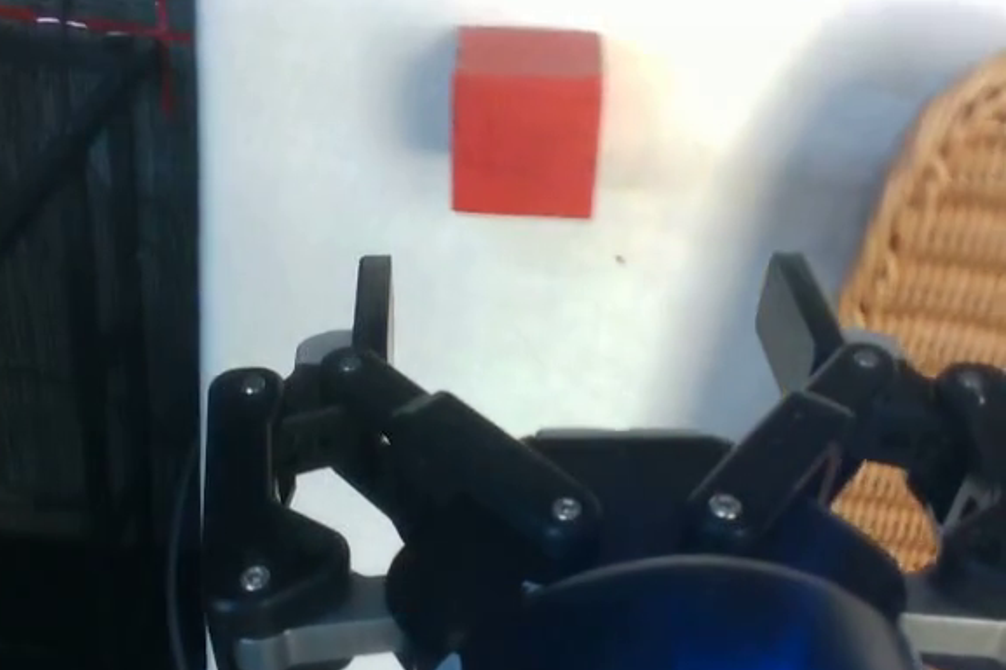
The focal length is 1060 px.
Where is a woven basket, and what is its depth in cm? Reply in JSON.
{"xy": [926, 285], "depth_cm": 42.4}
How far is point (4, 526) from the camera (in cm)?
159.2
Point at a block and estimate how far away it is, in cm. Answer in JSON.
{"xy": [527, 84], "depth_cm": 33.3}
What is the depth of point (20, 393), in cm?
145.2
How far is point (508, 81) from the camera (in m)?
0.33
